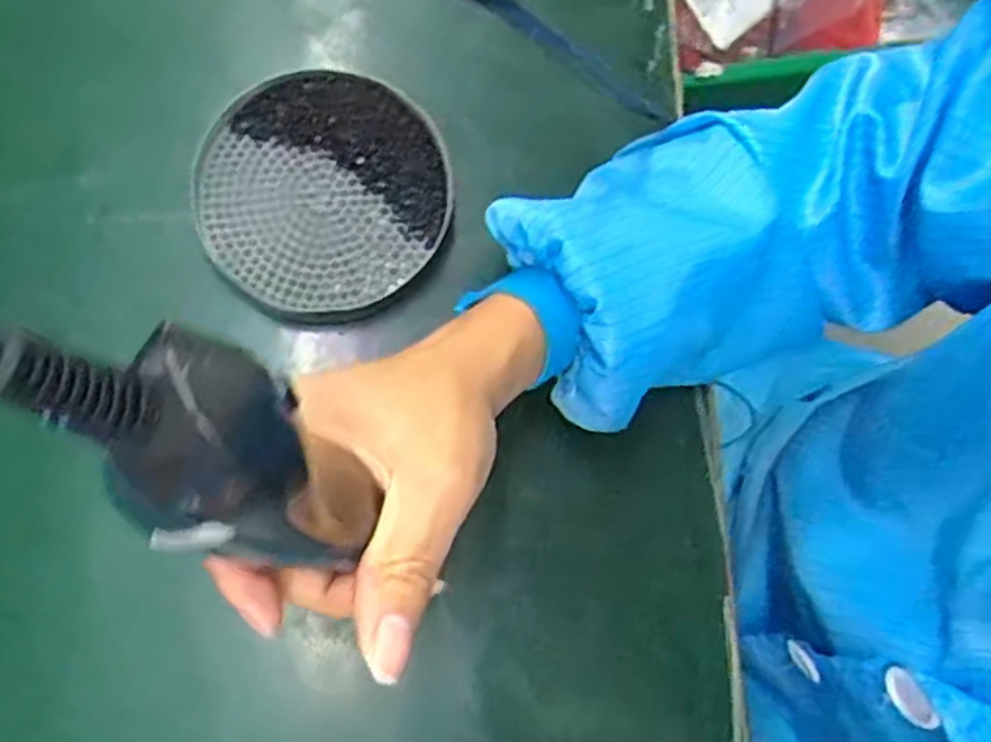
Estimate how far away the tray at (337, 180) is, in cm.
38.0
